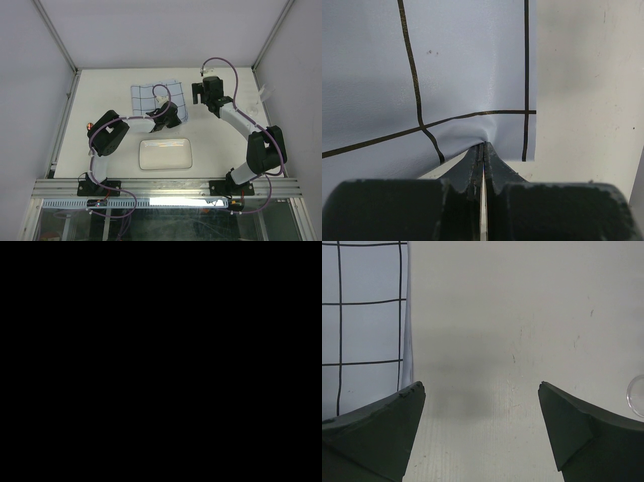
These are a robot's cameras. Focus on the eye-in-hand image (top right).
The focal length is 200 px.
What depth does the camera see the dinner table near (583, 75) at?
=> 23.3 centimetres.
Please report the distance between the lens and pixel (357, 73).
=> 10.2 centimetres.
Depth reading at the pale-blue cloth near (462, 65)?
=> 13.9 centimetres.
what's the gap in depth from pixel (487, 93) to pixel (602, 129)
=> 14.4 centimetres.
